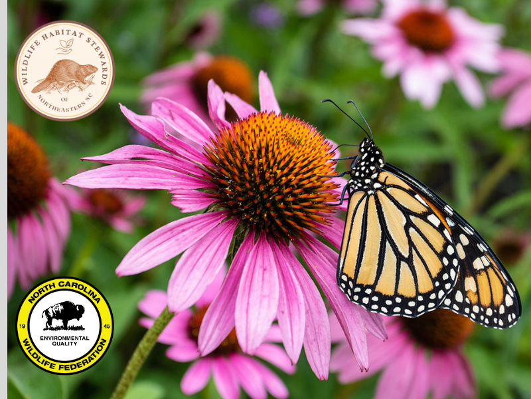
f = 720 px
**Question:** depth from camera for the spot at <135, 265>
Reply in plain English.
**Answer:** Around 13.8 centimetres.

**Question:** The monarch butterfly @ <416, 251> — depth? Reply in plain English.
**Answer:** Close to 18.0 centimetres.

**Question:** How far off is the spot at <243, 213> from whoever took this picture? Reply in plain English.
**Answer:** 15.9 centimetres.

